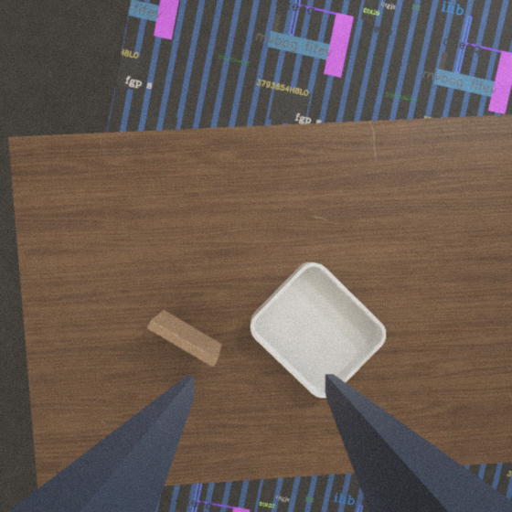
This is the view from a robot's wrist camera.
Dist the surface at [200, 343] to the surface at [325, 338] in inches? 5 inches
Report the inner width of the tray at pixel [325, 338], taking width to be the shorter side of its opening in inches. 3 inches
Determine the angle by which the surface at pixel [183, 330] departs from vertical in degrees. 0 degrees
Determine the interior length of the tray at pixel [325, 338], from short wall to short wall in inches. 4 inches
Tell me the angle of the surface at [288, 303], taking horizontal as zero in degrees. 0 degrees
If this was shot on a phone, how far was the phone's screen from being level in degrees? 3 degrees
